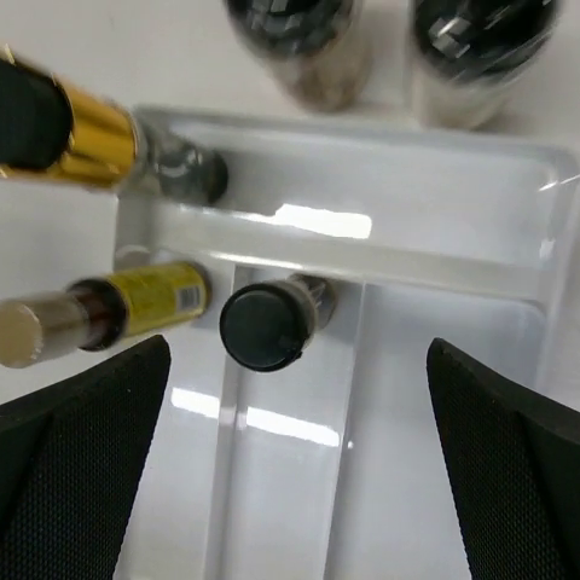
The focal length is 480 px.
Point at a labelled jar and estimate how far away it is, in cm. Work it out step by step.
Position in the image: (271, 320)
Endpoints: (271, 282), (289, 363)
Size in pixels = √((289 − 271)² + (363 − 282)²) = 83 px
True size ≈ 3.8 cm
Depth = focal length × true size / size in pixels = 480 × 3.8 / 83 = 22.0 cm
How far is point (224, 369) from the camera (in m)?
0.335
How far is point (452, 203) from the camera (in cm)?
29.7
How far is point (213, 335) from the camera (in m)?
0.335
